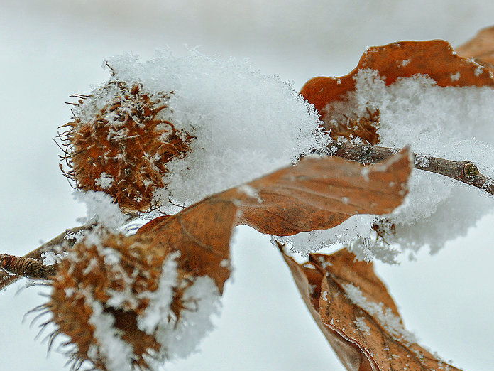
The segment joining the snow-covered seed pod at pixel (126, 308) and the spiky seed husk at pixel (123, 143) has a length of 29 mm.
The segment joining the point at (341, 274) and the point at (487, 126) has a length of 43 mm.
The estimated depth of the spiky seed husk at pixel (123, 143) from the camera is 111 mm.
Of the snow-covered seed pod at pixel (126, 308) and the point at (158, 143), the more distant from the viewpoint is the point at (158, 143).
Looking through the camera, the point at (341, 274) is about 143 mm away.
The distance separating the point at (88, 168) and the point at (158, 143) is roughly 12 mm.
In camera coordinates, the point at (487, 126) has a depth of 144 mm.
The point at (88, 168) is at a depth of 112 mm.
